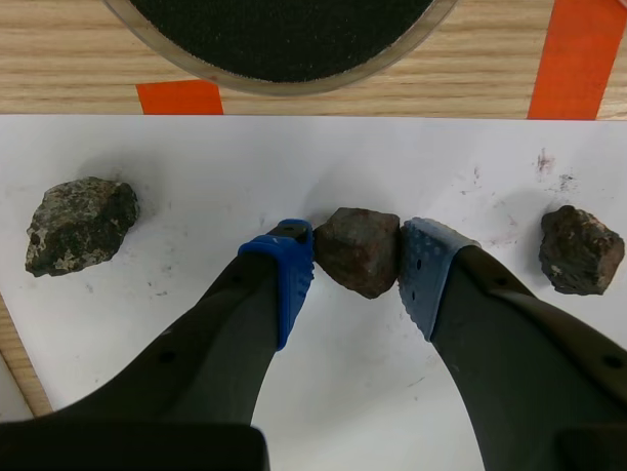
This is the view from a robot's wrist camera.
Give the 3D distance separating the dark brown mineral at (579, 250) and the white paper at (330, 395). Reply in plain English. The distance from the dark brown mineral at (579, 250) to the white paper at (330, 395) is 9.8cm.
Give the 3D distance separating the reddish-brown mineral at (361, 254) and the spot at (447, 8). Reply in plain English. The distance from the reddish-brown mineral at (361, 254) to the spot at (447, 8) is 6.8cm.
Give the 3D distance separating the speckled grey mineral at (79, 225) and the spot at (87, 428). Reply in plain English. The distance from the speckled grey mineral at (79, 225) to the spot at (87, 428) is 5.7cm.
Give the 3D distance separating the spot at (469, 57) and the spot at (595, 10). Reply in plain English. The distance from the spot at (469, 57) to the spot at (595, 10) is 3.1cm.
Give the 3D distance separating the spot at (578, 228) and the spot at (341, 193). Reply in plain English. The distance from the spot at (578, 228) to the spot at (341, 193) is 6.6cm.
